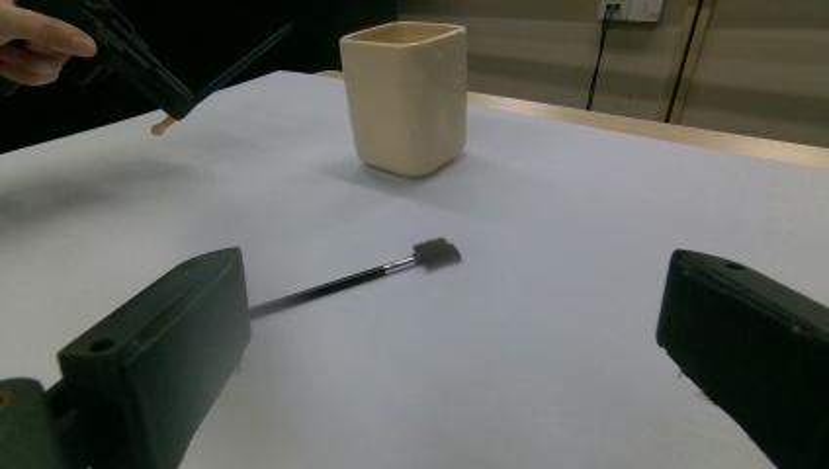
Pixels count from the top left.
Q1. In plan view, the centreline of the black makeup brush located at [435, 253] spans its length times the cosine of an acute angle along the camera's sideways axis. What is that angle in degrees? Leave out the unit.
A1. 10

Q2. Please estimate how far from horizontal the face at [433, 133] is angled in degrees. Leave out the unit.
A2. 88

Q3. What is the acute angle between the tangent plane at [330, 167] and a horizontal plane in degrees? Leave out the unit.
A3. 0

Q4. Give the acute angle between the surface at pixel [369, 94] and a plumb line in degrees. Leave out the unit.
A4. 1

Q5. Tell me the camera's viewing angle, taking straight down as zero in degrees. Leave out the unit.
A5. 55

